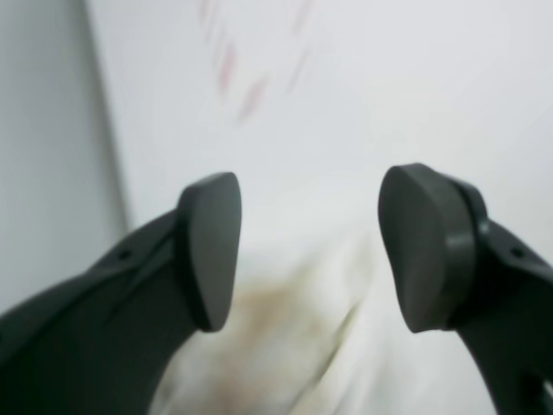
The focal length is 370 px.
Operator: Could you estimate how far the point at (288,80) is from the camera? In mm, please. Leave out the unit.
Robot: 292
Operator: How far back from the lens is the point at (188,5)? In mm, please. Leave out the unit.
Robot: 365
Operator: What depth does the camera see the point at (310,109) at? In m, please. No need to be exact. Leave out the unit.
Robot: 0.28
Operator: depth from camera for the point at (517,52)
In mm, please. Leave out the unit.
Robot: 194
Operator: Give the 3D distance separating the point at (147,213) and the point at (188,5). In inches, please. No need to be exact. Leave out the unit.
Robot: 8
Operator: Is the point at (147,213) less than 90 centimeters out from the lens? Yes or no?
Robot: Yes.
